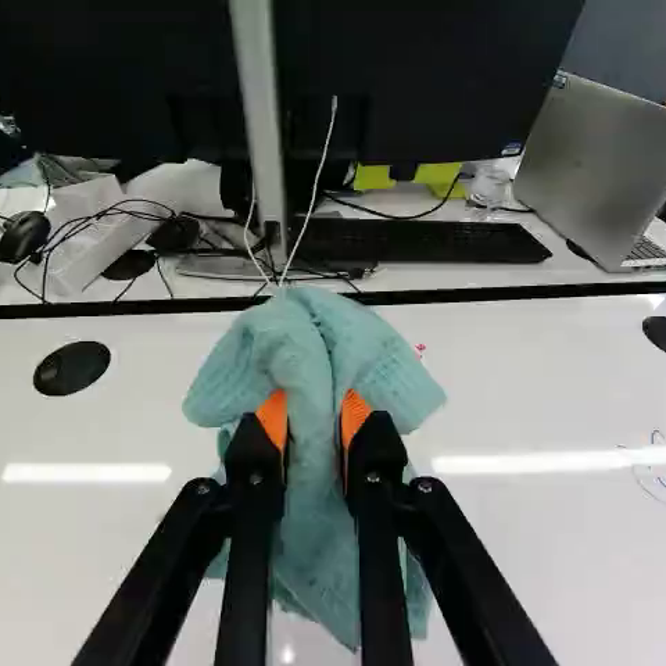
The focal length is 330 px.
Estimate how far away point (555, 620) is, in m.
0.256
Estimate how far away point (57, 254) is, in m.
0.496
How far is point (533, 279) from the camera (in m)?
0.543
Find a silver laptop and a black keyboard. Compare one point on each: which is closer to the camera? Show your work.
Silver laptop: at (608, 153), depth ≈ 50.7 cm
Black keyboard: at (333, 239), depth ≈ 55.8 cm
Depths: 50.7 < 55.8
Closer: silver laptop
